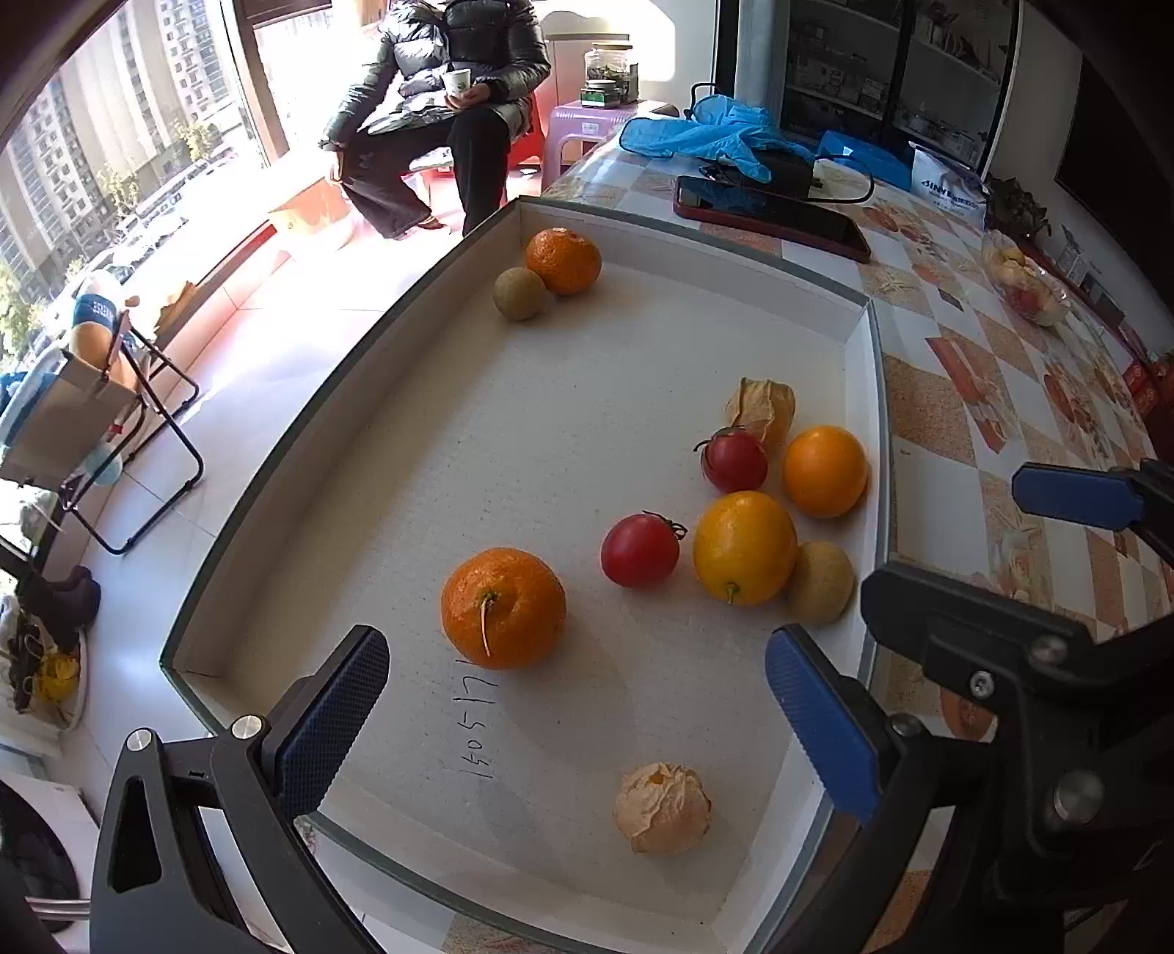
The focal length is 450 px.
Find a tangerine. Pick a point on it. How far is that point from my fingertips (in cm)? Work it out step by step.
Where the fingertips would meet: pixel (575, 618), depth ≈ 13.1 cm
Tangerine: pixel (503, 604), depth ≈ 11.0 cm
Forward = object depth - fingertip depth = 11.0 - 13.1 = -2.1 cm
Right of the fingertips ≈ -1.8 cm
Down from the fingertips ≈ -0.9 cm
Total distance = sqrt(forward^2 + right^2 + down^2) = sqrt((-2.1)^2 + (-1.8)^2 + (-0.9)^2) = 2.9 cm
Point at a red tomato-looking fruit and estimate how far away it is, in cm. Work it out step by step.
Location: (642, 548)
Edge pixels: (628, 587), (652, 513)
Apparent span = sqrt((652 - 628)^2 + (587 - 513)^2) = 78 px
Real span ≈ 2.2 cm
Distance from the camera = focal length * real span / apparent span = 450 * 2.2 / 78 = 12.7 cm
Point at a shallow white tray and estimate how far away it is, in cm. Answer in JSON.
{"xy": [462, 432], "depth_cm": 17.2}
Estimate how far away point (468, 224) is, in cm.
102.0
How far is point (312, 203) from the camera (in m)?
1.114
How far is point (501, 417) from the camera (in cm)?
17.6
